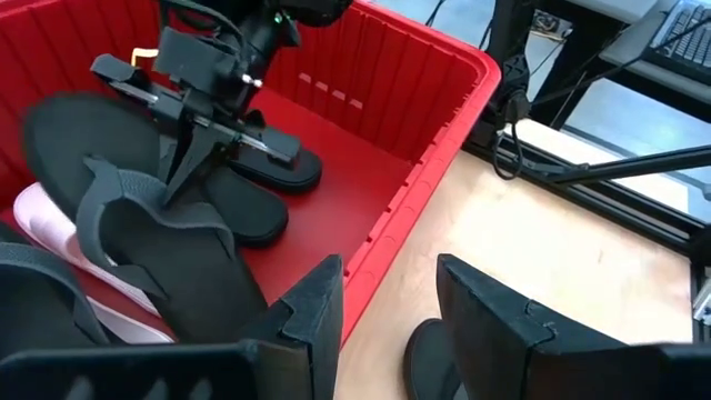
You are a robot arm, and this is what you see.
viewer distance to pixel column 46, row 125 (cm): 26
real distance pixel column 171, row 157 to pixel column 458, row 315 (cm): 29
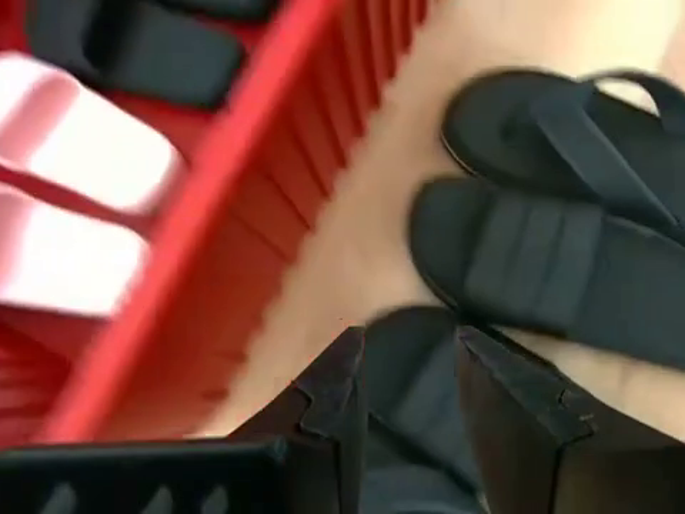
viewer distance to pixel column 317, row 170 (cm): 34
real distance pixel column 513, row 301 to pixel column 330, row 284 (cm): 15
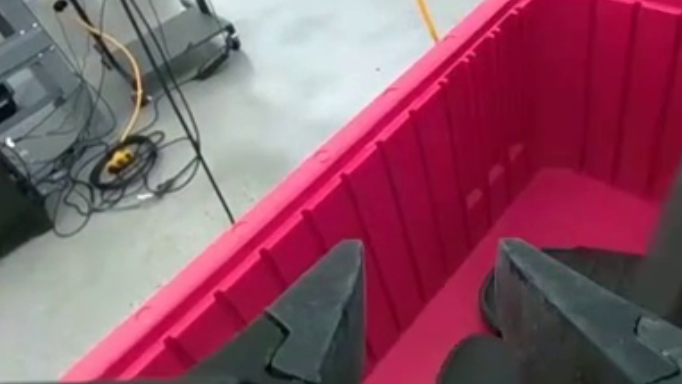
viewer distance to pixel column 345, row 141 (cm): 34
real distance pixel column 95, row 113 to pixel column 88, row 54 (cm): 37
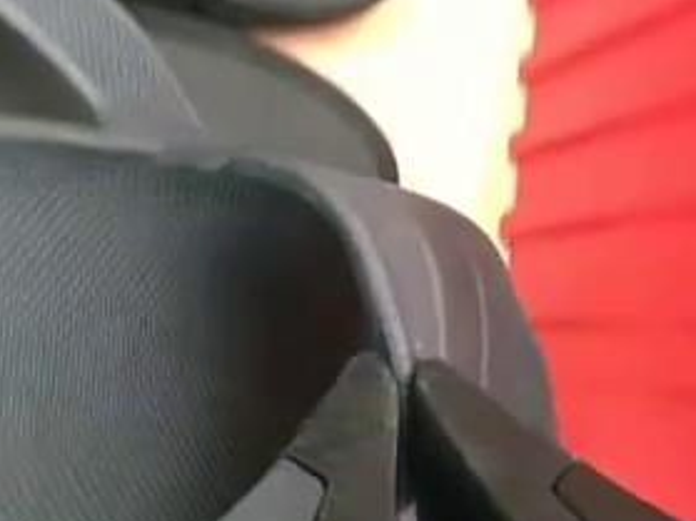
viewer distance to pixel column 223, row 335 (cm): 16
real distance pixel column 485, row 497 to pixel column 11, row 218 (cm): 12
